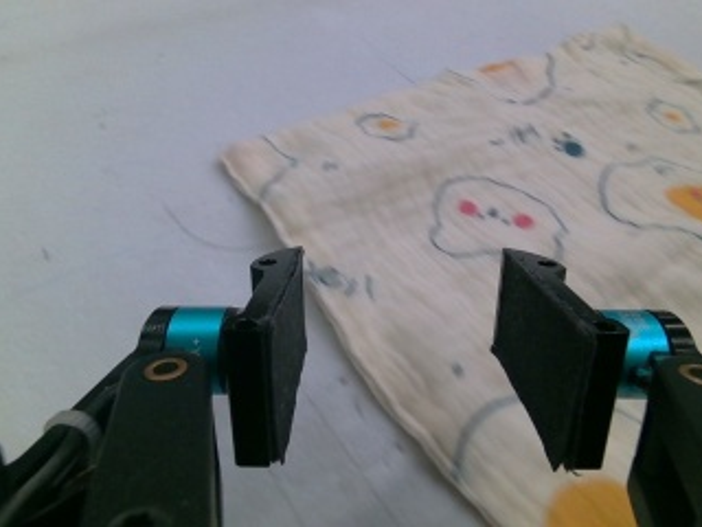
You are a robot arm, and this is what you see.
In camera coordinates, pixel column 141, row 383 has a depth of 6.3 centimeters.
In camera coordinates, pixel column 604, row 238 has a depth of 19.8 centimeters.
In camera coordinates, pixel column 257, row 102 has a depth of 23.0 centimeters.
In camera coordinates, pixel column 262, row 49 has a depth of 26.0 centimeters.
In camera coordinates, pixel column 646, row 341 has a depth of 7.5 centimeters.
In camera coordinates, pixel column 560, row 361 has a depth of 7.9 centimeters.
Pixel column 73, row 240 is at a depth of 16.8 centimeters.
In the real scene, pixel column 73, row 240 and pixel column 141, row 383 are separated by 12.8 centimeters, point to point.
